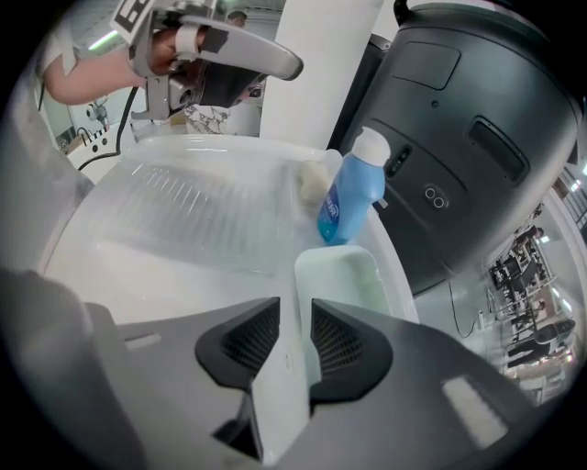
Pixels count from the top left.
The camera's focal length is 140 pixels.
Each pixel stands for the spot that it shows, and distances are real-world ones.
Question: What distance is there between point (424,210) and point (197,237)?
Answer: It's about 42.4cm.

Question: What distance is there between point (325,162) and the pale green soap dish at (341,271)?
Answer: It's about 22.7cm.

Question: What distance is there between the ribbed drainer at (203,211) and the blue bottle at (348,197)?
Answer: It's about 20.5cm.

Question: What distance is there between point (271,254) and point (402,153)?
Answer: It's about 35.8cm.

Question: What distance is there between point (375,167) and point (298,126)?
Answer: It's about 41.7cm.

